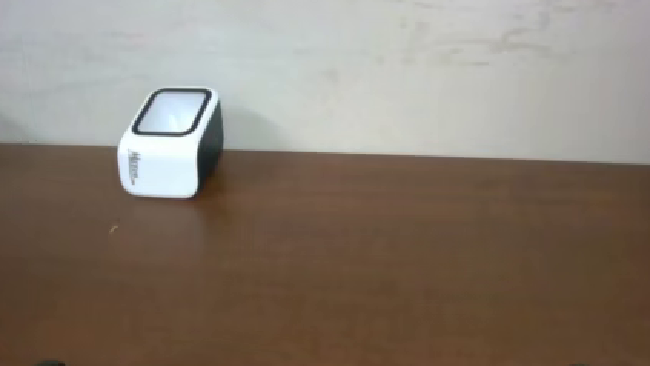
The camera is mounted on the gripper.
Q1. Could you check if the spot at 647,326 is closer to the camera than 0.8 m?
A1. Yes

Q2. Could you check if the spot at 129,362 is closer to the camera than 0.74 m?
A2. Yes

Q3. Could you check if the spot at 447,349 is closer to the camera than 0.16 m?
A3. No

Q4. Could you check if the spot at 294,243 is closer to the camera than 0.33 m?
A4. No

